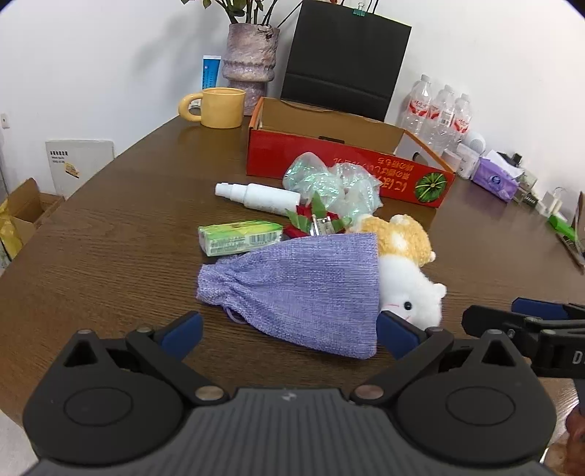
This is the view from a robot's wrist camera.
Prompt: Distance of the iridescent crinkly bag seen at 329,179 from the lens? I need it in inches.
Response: 11.5 in

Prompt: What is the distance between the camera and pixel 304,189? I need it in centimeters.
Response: 30.0 cm

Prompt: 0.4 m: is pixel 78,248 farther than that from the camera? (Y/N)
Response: N

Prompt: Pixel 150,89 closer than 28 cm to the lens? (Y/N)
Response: N

